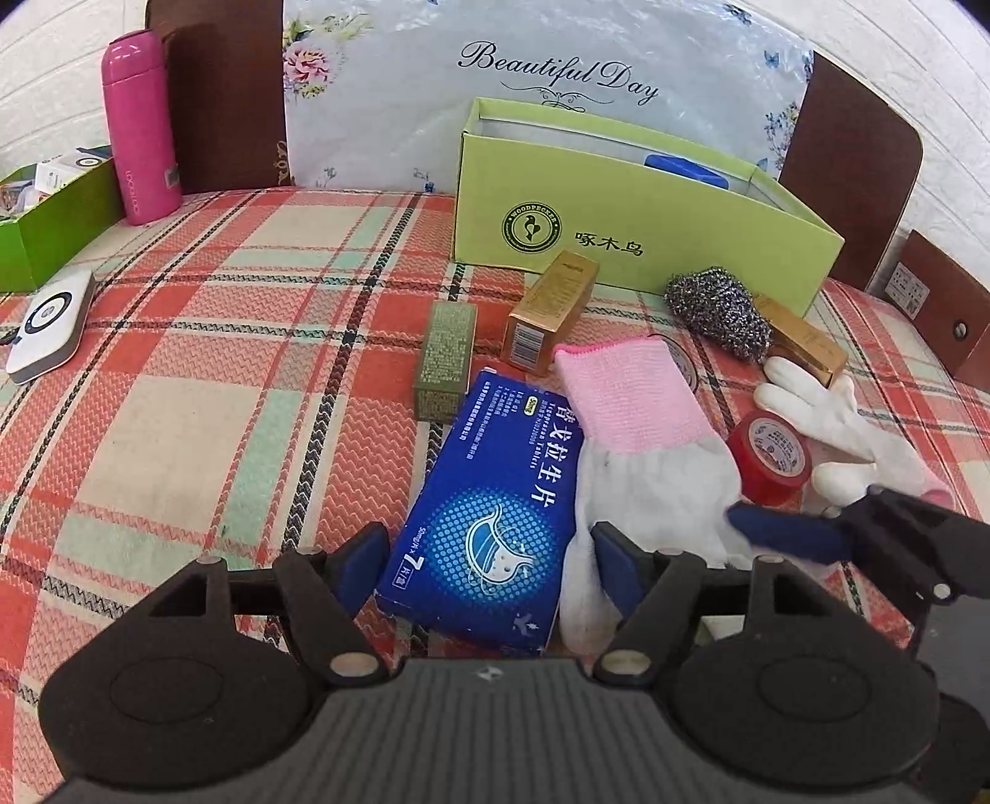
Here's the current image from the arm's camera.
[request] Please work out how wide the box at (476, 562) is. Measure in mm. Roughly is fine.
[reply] 50
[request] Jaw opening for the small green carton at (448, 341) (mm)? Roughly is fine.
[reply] 22
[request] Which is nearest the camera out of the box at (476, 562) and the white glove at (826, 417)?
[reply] box
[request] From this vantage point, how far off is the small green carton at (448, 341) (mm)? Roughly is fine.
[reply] 205
